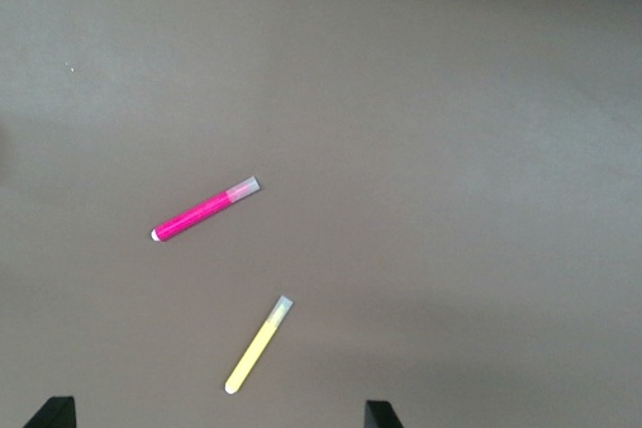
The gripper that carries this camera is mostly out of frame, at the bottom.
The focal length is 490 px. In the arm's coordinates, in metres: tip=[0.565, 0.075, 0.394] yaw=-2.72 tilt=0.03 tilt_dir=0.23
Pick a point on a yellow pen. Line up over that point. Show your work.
Yellow pen: at (257, 347)
Where the gripper would land: (253, 245)
Error right in the image ≈ 0.003 m
Error up in the image ≈ -0.120 m
Image right, in the arm's axes = (cos(yaw), sin(yaw)) = (cos(-2.72), sin(-2.72)) = (-0.912, -0.409)
Image up, in the arm's axes = (-sin(yaw), cos(yaw)) = (0.409, -0.912)
Move = error right × image right + error up × image up = 0.003 × (-0.912, -0.409) + (-0.120) × (0.409, -0.912) = (-0.052, 0.108) m
New position = tip + move = (0.565, 0.075) + (-0.052, 0.108) = (0.513, 0.183) m
Length of the move = √((-0.052)² + 0.108²) = 0.120 m
Lined up already (within 0.02 m)? 0.120 ≥ 0.02, so no
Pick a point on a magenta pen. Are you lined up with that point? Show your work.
Magenta pen: at (207, 212)
Where the gripper would land: (253, 245)
Error right in the image ≈ -0.052 m
Error up in the image ≈ 0.040 m
Image right, in the arm's axes = (cos(yaw), sin(yaw)) = (cos(-2.72), sin(-2.72)) = (-0.912, -0.409)
Image up, in the arm's axes = (-sin(yaw), cos(yaw)) = (0.409, -0.912)
Move = error right × image right + error up × image up = -0.052 × (-0.912, -0.409) + 0.040 × (0.409, -0.912) = (0.064, -0.015) m
New position = tip + move = (0.565, 0.075) + (0.064, -0.015) = (0.629, 0.060) m
Length of the move = √(0.064² + (-0.015)²) = 0.066 m
Lined up (within 0.02 m)? 0.066 ≥ 0.02, so no
